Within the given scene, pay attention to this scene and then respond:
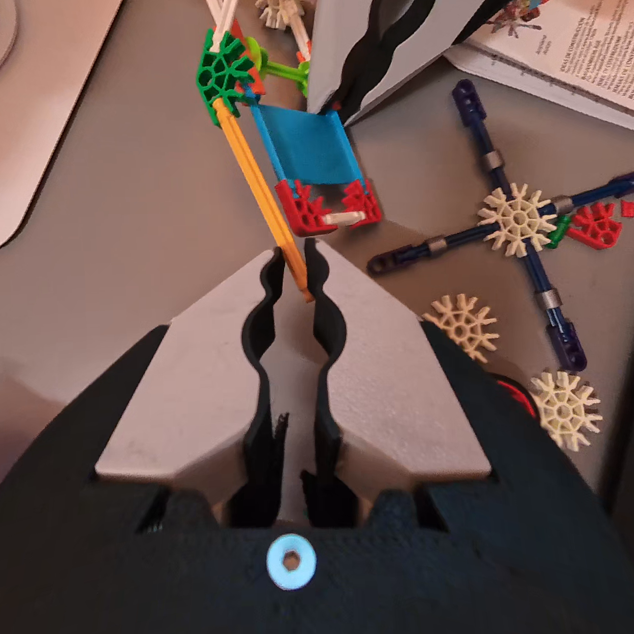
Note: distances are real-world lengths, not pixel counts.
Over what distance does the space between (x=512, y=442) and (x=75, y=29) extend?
0.902 feet

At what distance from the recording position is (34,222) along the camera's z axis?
0.195 m

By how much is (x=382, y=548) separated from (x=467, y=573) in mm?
10

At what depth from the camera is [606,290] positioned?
21.4 centimetres

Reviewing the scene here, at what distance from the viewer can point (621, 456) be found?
210 mm

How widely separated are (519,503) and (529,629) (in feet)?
0.059

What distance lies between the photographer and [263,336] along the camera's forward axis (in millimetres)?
106

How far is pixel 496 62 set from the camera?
0.211m

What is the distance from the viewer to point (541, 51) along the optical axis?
201 millimetres

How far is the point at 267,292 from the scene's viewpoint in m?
0.104

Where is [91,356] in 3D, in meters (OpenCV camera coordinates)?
(-0.115, 0.019, 0.195)

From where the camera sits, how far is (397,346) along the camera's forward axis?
90mm

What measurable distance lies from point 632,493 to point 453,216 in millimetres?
148

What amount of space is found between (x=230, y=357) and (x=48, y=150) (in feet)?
0.628

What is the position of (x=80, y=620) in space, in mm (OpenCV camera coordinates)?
(-27, 34, 46)

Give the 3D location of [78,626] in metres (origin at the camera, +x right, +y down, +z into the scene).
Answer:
(-0.027, 0.034, 0.045)

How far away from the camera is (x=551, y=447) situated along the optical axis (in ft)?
0.235
